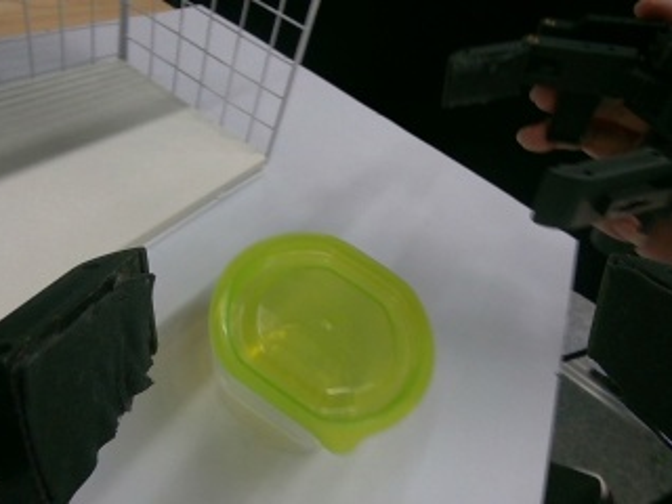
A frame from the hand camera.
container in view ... True
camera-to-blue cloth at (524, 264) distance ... Not in view
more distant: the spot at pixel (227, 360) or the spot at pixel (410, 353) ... The spot at pixel (410, 353)
